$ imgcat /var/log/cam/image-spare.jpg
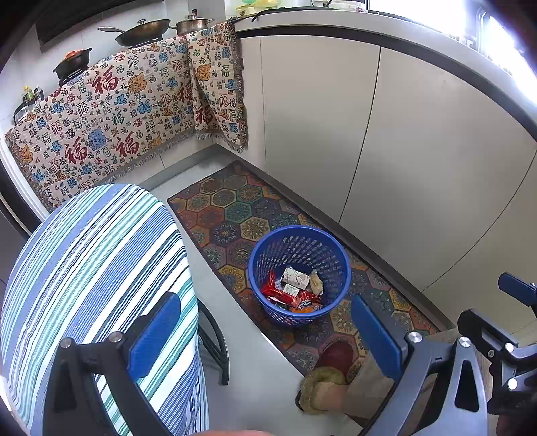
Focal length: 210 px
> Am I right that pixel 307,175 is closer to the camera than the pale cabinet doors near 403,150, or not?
no
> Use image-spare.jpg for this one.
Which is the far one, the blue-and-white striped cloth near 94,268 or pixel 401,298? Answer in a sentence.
It's pixel 401,298.
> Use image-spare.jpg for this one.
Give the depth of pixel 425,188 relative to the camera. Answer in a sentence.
Pixel 425,188 sits about 15.1 in away.
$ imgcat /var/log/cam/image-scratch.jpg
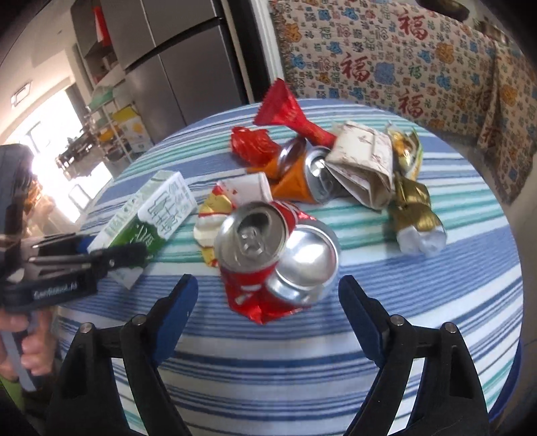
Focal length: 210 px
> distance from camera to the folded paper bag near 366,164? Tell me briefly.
5.9 in.
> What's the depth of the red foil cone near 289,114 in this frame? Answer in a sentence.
That's 6.4 in.
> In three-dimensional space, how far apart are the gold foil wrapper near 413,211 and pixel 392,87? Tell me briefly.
Estimated: 31.6 in.
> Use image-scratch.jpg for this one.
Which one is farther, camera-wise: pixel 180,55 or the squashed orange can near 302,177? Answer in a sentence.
The more distant is pixel 180,55.
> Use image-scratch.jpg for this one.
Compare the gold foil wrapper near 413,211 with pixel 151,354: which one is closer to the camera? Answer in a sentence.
That would be pixel 151,354.
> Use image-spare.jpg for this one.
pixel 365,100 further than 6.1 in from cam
yes
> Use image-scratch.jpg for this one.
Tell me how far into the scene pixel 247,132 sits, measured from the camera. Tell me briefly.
9.8 in, roughly.
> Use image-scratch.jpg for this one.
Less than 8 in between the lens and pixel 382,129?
no
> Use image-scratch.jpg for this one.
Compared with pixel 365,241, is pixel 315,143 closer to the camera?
no
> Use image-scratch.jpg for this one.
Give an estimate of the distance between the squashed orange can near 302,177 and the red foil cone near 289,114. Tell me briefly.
Approximately 2.3 in.
